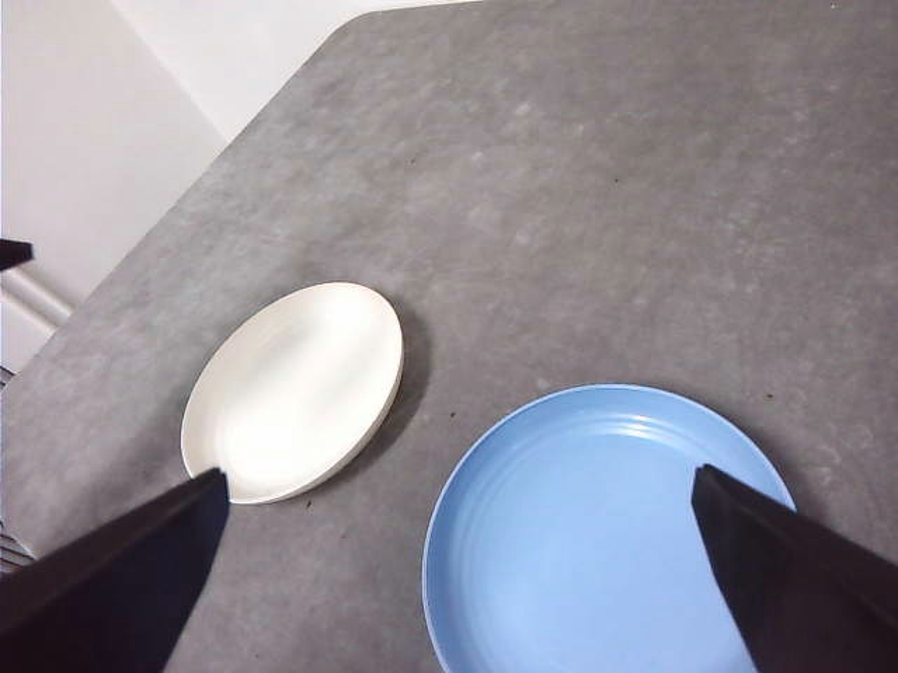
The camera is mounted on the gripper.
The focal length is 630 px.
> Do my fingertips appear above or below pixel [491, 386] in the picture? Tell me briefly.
The fingertips appear below pixel [491, 386] in the picture.
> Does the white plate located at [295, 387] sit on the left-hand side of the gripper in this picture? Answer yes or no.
Yes.
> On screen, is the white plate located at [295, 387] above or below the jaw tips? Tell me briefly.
The white plate located at [295, 387] appears above the jaw tips in the shot.
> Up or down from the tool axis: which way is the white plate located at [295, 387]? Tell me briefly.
You'd move down.
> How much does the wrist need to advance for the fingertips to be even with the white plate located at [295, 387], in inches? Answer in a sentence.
The gripper's remaining advance to be level with the white plate located at [295, 387] is 14.6 in.
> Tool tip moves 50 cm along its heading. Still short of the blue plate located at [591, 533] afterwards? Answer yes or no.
No.
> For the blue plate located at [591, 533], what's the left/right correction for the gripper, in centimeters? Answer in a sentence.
The sideways correction needed to align the end effector with the blue plate located at [591, 533] is 7.4 cm to the right.
